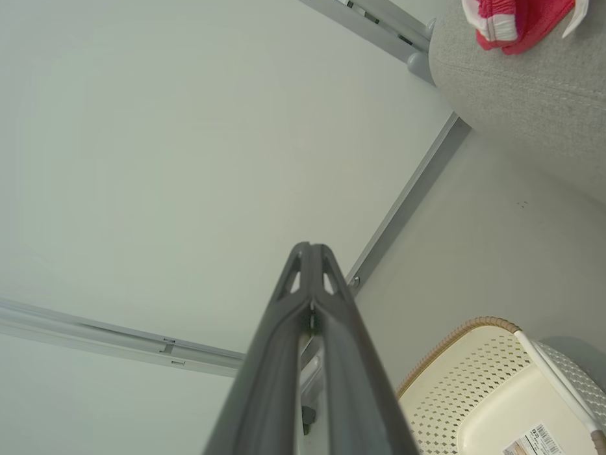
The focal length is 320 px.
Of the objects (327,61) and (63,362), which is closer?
(327,61)

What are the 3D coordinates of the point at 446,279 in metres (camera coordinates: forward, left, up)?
(0.677, -0.304, -0.110)

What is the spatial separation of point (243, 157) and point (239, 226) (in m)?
0.17

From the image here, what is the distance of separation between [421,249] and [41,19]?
881 millimetres

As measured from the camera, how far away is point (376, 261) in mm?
943

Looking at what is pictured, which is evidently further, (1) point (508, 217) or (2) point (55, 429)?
(2) point (55, 429)

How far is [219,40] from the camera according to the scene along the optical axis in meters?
0.57

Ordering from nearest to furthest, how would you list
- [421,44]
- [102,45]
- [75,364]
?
[102,45] < [421,44] < [75,364]

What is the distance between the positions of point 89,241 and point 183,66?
0.44 metres

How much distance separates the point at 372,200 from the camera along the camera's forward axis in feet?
2.60

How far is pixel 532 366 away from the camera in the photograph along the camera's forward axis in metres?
0.43

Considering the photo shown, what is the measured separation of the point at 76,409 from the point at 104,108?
74.7 cm

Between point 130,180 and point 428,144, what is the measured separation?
0.66 metres

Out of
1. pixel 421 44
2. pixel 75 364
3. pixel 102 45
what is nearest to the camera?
pixel 102 45

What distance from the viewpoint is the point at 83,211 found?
67.9 cm

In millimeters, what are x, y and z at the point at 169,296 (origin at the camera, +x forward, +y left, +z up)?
(833, 351, -182)

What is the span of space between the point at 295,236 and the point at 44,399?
29.73 inches

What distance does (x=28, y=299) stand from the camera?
2.504ft

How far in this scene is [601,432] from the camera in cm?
25.9

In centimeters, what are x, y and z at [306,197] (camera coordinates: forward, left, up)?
(76.6, -0.8, 7.2)

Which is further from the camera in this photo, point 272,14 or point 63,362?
point 63,362

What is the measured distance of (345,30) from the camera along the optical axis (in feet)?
1.95

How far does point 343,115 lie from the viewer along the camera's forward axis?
677 millimetres
